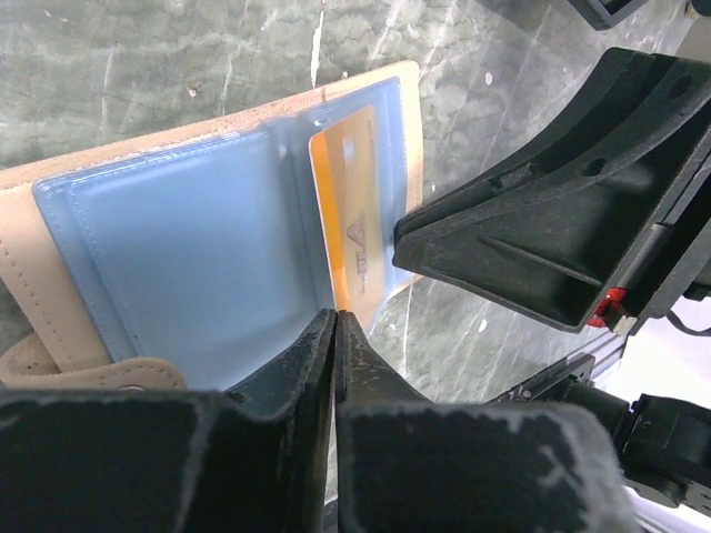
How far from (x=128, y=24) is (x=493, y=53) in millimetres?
184

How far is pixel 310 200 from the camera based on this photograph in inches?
6.12

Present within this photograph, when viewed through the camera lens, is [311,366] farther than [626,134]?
No

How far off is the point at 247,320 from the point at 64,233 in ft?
0.20

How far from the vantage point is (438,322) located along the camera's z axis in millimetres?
259

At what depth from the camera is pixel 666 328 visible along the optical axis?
63.5 cm

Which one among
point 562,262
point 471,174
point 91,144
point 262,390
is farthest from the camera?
point 471,174

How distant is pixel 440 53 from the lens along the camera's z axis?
7.80 inches

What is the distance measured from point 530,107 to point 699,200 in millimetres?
140

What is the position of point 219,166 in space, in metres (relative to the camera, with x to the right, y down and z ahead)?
(-0.040, -0.031, 0.128)

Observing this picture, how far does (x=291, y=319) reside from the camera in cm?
16.8

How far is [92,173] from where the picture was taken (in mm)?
108

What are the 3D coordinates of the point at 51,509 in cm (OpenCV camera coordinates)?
(-1.9, 1.5, 2.7)

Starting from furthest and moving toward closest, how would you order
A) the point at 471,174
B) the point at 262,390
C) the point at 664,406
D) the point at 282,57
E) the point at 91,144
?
the point at 664,406, the point at 471,174, the point at 282,57, the point at 91,144, the point at 262,390

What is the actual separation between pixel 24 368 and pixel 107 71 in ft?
0.26

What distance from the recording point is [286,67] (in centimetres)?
14.5

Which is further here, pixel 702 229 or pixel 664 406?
pixel 664 406

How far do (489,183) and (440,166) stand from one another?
4.6 cm

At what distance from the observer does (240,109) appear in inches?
5.44

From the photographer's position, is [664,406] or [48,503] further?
[664,406]

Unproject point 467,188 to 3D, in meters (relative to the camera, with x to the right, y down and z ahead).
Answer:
(0.047, -0.034, 0.183)

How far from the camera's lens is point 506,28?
0.751 ft

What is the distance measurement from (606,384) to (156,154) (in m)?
0.73
